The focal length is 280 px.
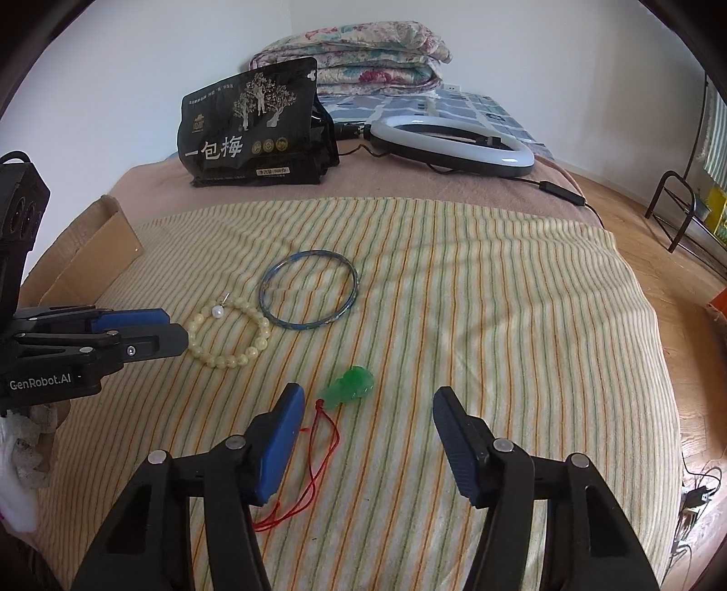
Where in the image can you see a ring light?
(455, 150)

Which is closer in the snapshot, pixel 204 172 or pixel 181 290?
pixel 181 290

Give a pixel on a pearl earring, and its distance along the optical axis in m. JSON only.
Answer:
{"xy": [218, 312], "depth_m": 0.176}

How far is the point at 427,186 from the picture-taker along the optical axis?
27.7 centimetres

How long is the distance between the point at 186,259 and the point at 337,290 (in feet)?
0.52

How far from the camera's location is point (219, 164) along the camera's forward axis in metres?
0.30

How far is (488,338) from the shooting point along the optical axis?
15.8cm

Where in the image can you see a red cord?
[313,482]

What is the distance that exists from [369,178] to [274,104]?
148mm

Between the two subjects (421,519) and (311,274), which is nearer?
(421,519)

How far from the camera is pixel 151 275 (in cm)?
21.5

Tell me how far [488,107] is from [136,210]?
1106mm

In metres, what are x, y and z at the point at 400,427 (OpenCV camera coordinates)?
(0.018, 0.055, 0.132)

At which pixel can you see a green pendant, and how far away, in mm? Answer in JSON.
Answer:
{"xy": [350, 384], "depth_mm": 145}

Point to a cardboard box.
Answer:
[91,255]

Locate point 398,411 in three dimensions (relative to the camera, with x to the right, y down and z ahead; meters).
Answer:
(0.017, 0.048, 0.137)

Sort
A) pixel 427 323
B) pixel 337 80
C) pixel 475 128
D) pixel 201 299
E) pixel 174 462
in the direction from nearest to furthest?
pixel 174 462, pixel 427 323, pixel 201 299, pixel 475 128, pixel 337 80

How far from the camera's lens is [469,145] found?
10.60 inches

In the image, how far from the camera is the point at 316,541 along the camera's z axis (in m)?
0.10

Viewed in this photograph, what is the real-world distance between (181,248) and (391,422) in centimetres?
25.4

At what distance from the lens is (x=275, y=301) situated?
0.599ft

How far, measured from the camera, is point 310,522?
104mm

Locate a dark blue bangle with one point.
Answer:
(356, 284)
